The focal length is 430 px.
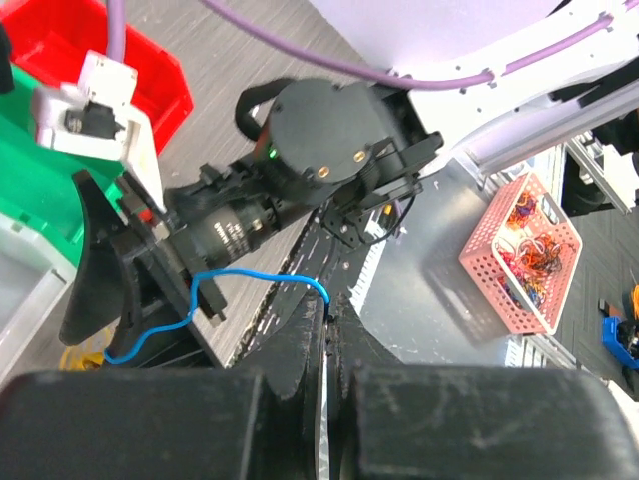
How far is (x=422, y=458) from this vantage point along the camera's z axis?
30mm

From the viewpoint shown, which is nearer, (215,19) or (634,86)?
(215,19)

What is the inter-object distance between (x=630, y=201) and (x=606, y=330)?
1.89 metres

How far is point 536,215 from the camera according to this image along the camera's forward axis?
0.92 meters

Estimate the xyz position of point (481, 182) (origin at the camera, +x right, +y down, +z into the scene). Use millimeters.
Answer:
(351, -124, 923)

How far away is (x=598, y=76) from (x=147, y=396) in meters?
0.40

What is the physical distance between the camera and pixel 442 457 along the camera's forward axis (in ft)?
0.10

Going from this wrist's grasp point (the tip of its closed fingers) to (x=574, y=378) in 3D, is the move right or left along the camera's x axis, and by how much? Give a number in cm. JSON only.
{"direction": "right", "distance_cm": 1.9}

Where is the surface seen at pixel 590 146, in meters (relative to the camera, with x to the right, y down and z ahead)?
(0.858, -0.295, 1.337)

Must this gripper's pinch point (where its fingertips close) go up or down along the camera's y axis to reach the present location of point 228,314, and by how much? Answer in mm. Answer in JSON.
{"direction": "down", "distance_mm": 70}

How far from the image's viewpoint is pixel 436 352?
0.69m

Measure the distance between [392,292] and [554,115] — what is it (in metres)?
0.48

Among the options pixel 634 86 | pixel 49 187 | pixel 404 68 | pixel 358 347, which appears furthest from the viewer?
pixel 404 68

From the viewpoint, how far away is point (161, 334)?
234mm

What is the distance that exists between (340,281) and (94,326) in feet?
1.21

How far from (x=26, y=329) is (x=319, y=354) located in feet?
1.24

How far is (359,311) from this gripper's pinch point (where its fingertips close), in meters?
0.49

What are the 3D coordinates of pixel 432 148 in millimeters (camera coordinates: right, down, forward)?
(79, -64, 299)

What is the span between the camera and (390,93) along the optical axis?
30.1 cm

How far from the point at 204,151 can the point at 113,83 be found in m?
0.37

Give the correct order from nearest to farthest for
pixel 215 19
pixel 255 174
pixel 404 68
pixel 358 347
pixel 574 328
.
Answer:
1. pixel 358 347
2. pixel 255 174
3. pixel 215 19
4. pixel 404 68
5. pixel 574 328

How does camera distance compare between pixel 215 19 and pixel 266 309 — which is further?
pixel 215 19

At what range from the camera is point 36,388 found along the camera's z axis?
0.111ft

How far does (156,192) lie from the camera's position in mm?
232

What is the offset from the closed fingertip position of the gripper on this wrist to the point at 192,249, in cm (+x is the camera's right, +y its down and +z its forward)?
(-7.2, -1.3, 9.2)

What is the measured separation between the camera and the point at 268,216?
0.28 metres

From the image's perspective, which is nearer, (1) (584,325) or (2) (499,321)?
(2) (499,321)
